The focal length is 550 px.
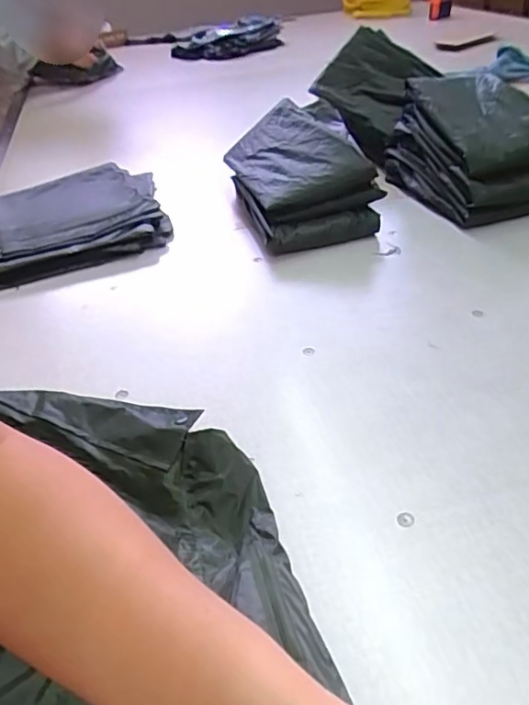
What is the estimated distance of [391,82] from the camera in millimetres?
1119

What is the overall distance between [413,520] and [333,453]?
0.319 ft

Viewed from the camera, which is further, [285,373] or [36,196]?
[36,196]

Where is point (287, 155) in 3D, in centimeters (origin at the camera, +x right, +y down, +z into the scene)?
(3.8, -33.1, 92.6)

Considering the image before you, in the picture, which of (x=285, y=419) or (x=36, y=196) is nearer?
(x=285, y=419)

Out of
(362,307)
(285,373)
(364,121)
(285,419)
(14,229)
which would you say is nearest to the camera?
(285,419)

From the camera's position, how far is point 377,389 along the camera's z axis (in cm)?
59.4

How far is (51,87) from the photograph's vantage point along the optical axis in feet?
6.474

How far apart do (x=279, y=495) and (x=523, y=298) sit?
0.423m

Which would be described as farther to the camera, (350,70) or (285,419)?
(350,70)

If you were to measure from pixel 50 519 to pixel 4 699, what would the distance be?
20.3 centimetres

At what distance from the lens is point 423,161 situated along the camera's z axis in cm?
95.2

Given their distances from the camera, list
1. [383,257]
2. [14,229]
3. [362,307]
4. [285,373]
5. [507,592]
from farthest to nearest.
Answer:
[14,229]
[383,257]
[362,307]
[285,373]
[507,592]

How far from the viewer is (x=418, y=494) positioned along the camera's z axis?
47.9 centimetres

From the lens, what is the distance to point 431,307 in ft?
2.286

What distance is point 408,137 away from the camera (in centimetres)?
101.6

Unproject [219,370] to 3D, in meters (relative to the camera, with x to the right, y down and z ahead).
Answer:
(-0.053, 0.021, 0.650)

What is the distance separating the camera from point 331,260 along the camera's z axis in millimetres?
818

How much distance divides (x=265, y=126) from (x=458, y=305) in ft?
1.739

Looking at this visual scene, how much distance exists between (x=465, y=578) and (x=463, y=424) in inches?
6.56

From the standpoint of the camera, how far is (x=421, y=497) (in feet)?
1.566

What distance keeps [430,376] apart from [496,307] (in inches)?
6.59

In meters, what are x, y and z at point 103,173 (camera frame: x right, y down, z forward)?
(-0.324, -0.361, 1.108)
